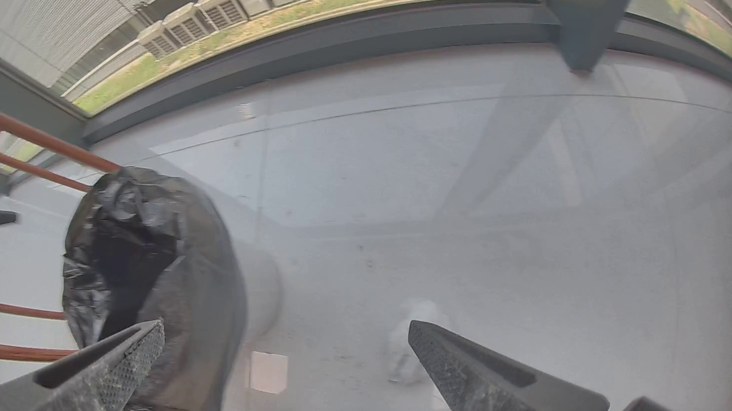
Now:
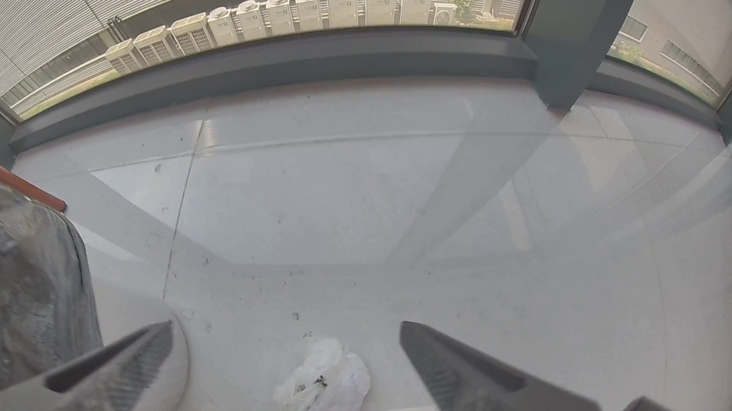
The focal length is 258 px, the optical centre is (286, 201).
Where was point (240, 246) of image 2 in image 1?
[314, 201]
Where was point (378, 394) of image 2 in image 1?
[426, 308]
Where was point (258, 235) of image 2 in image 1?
[328, 191]
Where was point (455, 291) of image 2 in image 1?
[484, 229]
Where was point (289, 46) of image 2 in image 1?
[332, 30]
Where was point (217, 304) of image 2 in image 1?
[300, 246]
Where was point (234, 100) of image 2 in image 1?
[292, 80]
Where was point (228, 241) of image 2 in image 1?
[304, 198]
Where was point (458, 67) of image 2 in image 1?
[487, 35]
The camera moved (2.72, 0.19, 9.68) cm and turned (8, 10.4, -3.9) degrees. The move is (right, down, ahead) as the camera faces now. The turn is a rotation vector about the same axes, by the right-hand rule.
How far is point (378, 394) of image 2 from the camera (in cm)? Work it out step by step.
Same point in image 1: (426, 308)
Lens distortion: too large to triangulate
Depth ≈ 22.1 cm
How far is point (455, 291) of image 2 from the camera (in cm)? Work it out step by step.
Same point in image 1: (484, 229)
Lens distortion: too large to triangulate
Depth ≈ 25.1 cm
